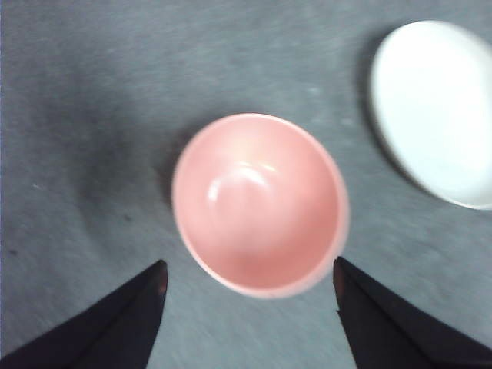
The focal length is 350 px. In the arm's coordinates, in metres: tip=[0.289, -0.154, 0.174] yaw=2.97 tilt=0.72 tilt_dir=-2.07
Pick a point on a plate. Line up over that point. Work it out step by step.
Plate: at (434, 108)
Spot straight below the gripper: (198, 286)
Offset right in the image ≈ 0.243 m
Offset up in the image ≈ 0.186 m
Image right, in the arm's axes = (cos(yaw), sin(yaw)) = (cos(2.97), sin(2.97)) = (-0.985, 0.171)
Image up, in the arm's axes = (-sin(yaw), cos(yaw)) = (-0.171, -0.985)
Move = offset right × image right + offset up × image up = 0.243 × (-0.985, 0.171) + 0.186 × (-0.171, -0.985) = (-0.271, -0.142) m
New position = tip + move = (0.289, -0.154) + (-0.271, -0.142) = (0.018, -0.296) m
Distance to move = √((-0.271)² + (-0.142)²) = 0.306 m
Already lined up (within 0.02 m)? 0.306 ≥ 0.02, so no
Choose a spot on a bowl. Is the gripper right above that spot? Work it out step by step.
Bowl: at (260, 203)
Spot straight below the gripper: (198, 286)
Offset right in the image ≈ 0.045 m
Offset up in the image ≈ 0.066 m
Image right, in the arm's axes = (cos(yaw), sin(yaw)) = (cos(2.97), sin(2.97)) = (-0.985, 0.171)
Image up, in the arm's axes = (-sin(yaw), cos(yaw)) = (-0.171, -0.985)
Move = offset right × image right + offset up × image up = 0.045 × (-0.985, 0.171) + 0.066 × (-0.171, -0.985) = (-0.056, -0.057) m
New position = tip + move = (0.289, -0.154) + (-0.056, -0.057) = (0.233, -0.211) m
Distance to move = √((-0.056)² + (-0.057)²) = 0.080 m
Lined up (within 0.02 m)? 0.080 ≥ 0.02, so no
